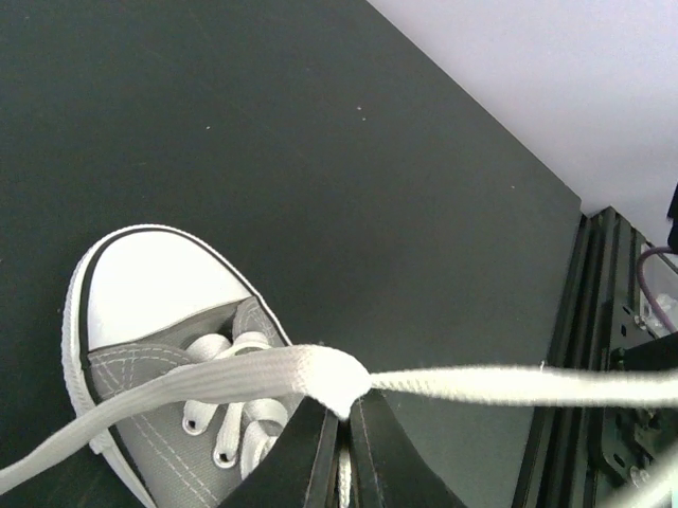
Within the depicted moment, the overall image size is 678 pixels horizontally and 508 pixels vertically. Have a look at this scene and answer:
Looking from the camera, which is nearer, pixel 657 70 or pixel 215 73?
pixel 215 73

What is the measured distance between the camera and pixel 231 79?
33.0cm

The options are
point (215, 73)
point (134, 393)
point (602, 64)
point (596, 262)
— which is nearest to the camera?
point (134, 393)

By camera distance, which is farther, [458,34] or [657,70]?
[458,34]

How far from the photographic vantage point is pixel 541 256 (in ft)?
1.372

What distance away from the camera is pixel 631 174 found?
21.59 inches

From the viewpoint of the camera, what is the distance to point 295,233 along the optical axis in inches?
10.92

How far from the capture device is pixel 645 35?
47.3cm

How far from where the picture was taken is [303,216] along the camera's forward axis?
0.289 meters

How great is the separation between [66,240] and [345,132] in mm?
239

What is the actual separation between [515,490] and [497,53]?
52.8 cm

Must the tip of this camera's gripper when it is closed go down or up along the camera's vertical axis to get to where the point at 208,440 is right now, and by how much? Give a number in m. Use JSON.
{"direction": "down", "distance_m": 0.032}

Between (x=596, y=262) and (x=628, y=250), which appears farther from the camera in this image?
(x=628, y=250)

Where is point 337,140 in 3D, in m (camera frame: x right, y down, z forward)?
(-0.002, -0.100, 0.354)

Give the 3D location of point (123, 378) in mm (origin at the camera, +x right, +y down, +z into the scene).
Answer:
(-78, 44, 148)

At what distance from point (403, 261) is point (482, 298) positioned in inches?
3.07

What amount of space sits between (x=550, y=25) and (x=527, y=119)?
0.379ft

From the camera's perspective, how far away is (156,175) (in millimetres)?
248

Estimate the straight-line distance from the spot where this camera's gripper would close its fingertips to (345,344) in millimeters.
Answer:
156

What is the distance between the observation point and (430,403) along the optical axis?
0.257m

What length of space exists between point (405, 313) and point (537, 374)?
11.9 centimetres

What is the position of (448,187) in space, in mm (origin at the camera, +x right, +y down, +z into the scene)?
(105, -67, 401)

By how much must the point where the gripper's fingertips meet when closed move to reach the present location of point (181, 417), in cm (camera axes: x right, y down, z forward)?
(-5.7, 2.4, 5.0)

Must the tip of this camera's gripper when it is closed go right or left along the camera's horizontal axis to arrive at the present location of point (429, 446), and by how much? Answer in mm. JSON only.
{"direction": "right", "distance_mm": 52}

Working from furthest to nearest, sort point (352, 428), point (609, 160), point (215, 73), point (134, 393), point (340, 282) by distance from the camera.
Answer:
1. point (609, 160)
2. point (215, 73)
3. point (340, 282)
4. point (134, 393)
5. point (352, 428)

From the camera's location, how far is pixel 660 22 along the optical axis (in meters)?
0.462

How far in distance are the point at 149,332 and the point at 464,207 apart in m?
0.315
